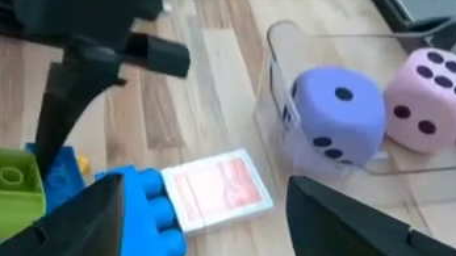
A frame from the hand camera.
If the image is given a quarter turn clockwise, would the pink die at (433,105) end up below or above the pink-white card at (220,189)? below
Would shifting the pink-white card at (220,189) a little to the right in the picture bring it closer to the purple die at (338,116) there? yes
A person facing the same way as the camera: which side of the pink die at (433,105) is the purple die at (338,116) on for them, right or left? left
